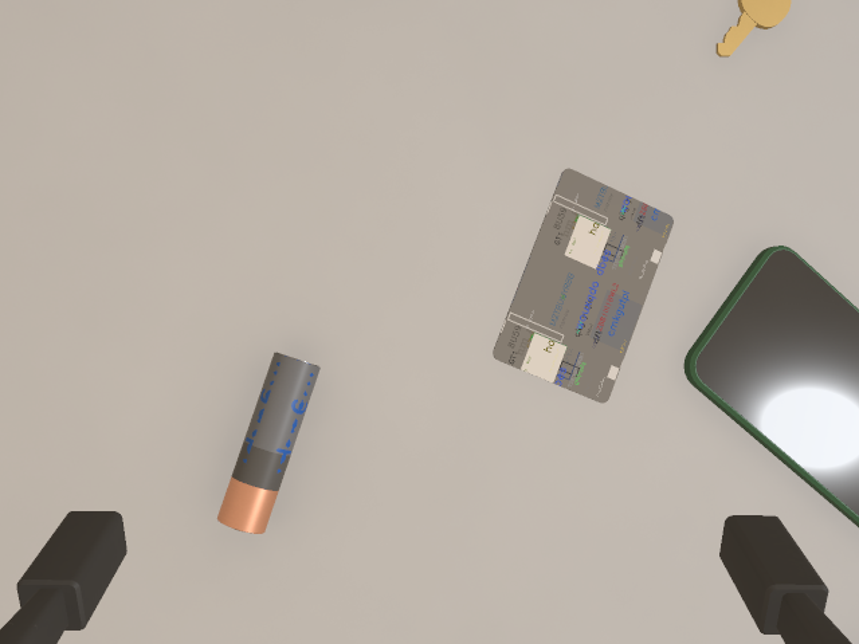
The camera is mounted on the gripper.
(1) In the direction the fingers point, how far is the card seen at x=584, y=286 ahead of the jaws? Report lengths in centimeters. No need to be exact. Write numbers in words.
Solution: twenty-one centimetres
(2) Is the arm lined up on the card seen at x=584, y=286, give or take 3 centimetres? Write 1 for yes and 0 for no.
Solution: 0
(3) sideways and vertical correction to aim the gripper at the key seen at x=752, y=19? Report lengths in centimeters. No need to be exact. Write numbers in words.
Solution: right by fourteen centimetres; up by eight centimetres
